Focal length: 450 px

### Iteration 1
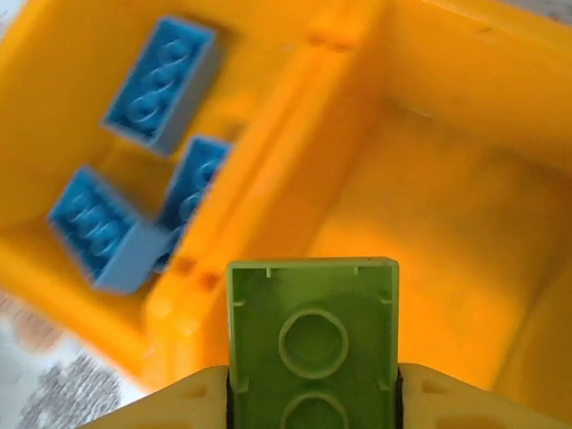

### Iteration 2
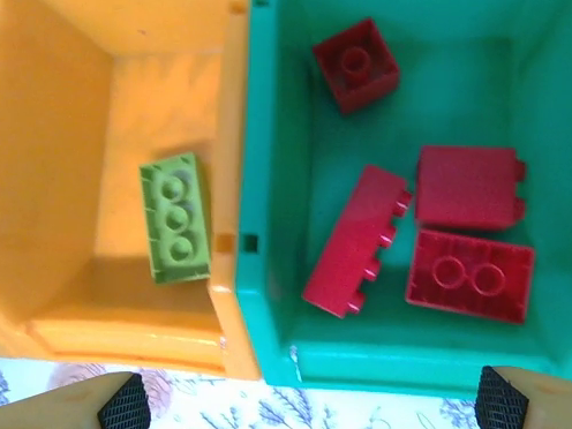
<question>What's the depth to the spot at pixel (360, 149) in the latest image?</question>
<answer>The estimated depth of the spot at pixel (360, 149) in the latest image from the camera is 8.8 in.</answer>
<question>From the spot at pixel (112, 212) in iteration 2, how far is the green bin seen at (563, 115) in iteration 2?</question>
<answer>The spot at pixel (112, 212) in iteration 2 and the green bin seen at (563, 115) in iteration 2 sit about 8.7 in from each other.</answer>

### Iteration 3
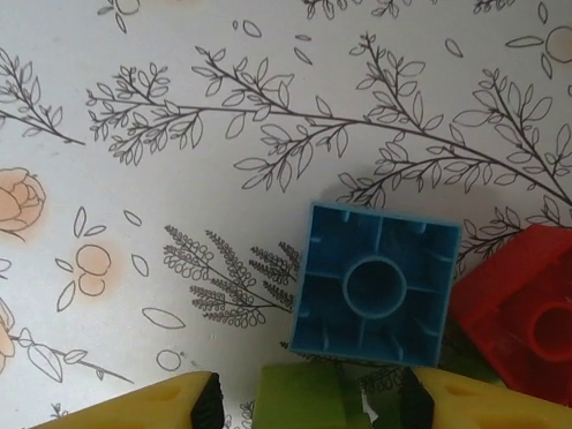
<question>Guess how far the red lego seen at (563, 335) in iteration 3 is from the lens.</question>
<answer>From the lens, the red lego seen at (563, 335) in iteration 3 is about 3.7 in away.</answer>

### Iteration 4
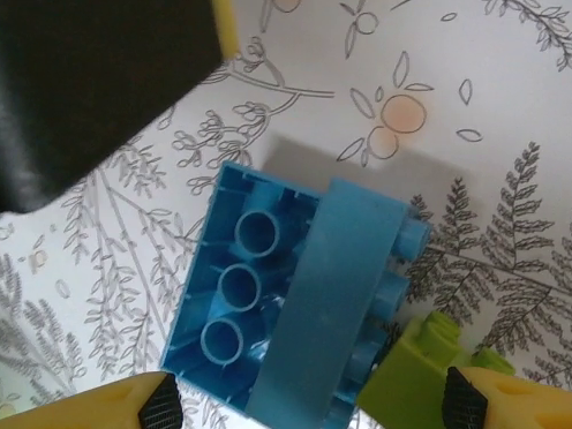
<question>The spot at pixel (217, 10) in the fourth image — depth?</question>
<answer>From the lens, the spot at pixel (217, 10) in the fourth image is about 2.7 in away.</answer>
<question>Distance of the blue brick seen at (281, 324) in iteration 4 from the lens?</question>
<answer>From the lens, the blue brick seen at (281, 324) in iteration 4 is about 4.6 in away.</answer>
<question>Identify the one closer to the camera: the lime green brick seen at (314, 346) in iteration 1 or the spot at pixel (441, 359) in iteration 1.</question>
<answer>Checking the lime green brick seen at (314, 346) in iteration 1 against the spot at pixel (441, 359) in iteration 1, the one with less depth is the lime green brick seen at (314, 346) in iteration 1.</answer>
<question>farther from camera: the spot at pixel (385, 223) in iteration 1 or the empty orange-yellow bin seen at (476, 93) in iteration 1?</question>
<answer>Of the pair the spot at pixel (385, 223) in iteration 1 and the empty orange-yellow bin seen at (476, 93) in iteration 1, the one farther out is the spot at pixel (385, 223) in iteration 1.</answer>
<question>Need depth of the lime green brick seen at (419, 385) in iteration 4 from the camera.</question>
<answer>The camera depth at the lime green brick seen at (419, 385) in iteration 4 is 4.1 in.</answer>
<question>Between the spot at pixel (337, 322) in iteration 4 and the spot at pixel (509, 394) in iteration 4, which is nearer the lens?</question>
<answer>From the camera's viewpoint, the closer of the spot at pixel (509, 394) in iteration 4 and the spot at pixel (337, 322) in iteration 4 is the spot at pixel (509, 394) in iteration 4.</answer>
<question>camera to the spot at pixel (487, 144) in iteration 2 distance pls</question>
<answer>The spot at pixel (487, 144) in iteration 2 appears at a camera distance of 8.3 in.</answer>
